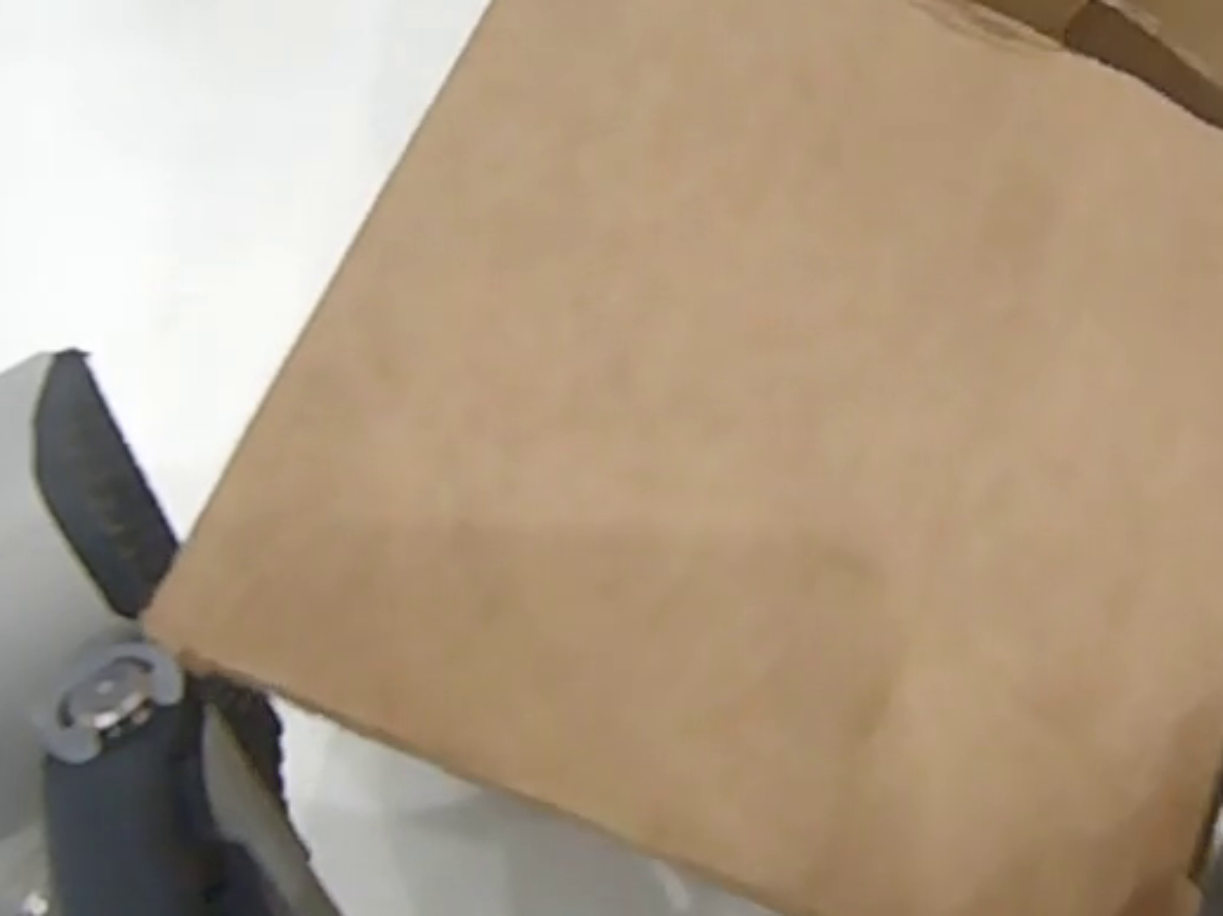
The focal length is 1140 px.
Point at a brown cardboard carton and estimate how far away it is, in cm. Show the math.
Pixel: (794, 433)
Opposite edges: (641, 846), (992, 16)
Span in the image = √((992 − 641)² + (846 − 16)²) = 901 px
Actual span ≈ 8.0 cm
Depth = focal length × actual span ÷ span in the image = 1140 × 8.0 ÷ 901 = 10.1 cm
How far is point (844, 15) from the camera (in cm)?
10.5
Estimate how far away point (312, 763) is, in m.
0.151
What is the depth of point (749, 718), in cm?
8.6
